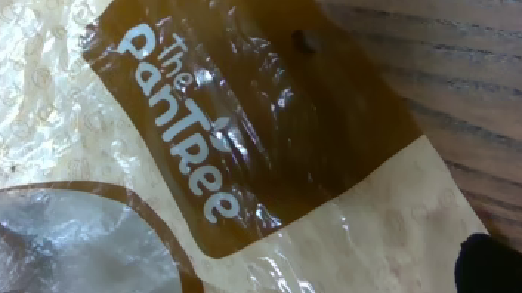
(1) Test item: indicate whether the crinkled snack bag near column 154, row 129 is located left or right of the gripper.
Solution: left
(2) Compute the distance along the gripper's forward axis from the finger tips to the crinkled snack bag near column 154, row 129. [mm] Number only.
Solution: 37
